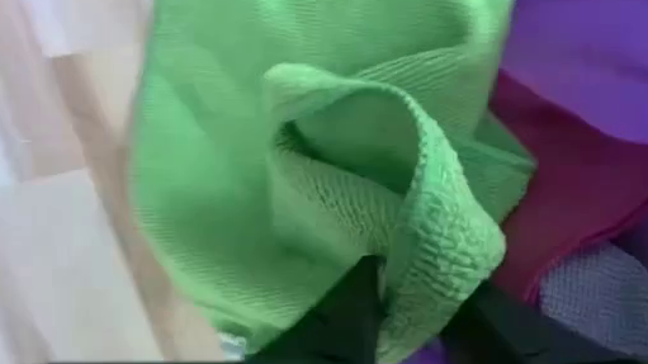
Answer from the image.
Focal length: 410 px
- If someone blew on the red cloth near (x=580, y=187) from the side facing away from the middle of the photo, which way would it drift in the image, left or right?
- left
- To move the red cloth near (x=580, y=187) toward the middle of the image, do I slide it left or right?
- left
